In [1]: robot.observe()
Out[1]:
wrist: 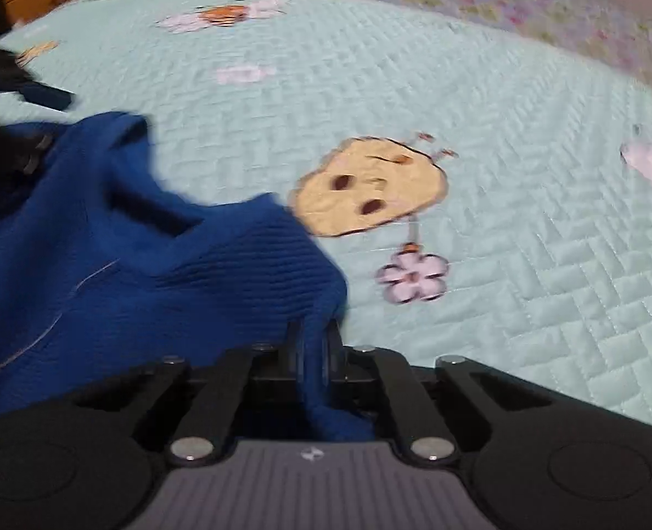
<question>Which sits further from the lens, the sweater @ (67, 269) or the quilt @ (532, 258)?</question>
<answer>quilt</answer>
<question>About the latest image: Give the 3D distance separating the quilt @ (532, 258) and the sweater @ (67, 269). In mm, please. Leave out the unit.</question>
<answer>217</answer>
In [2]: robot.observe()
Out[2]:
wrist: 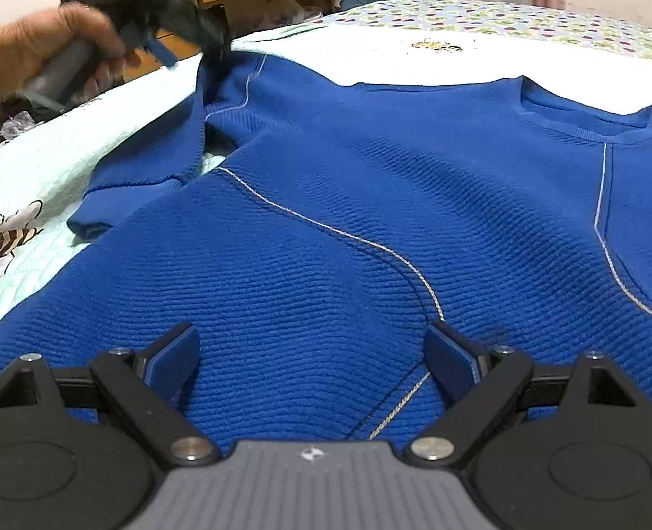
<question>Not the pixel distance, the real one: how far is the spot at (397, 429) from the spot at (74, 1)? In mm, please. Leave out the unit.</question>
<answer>401</answer>
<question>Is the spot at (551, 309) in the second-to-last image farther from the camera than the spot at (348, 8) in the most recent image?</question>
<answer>no</answer>
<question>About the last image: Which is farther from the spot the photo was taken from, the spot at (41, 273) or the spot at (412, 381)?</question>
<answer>spot at (41, 273)</answer>
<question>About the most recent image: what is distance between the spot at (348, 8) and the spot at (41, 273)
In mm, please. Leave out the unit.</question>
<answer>2252</answer>
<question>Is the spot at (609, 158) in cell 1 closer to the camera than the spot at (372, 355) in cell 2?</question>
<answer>no</answer>
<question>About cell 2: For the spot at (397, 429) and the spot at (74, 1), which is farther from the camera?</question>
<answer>spot at (74, 1)</answer>
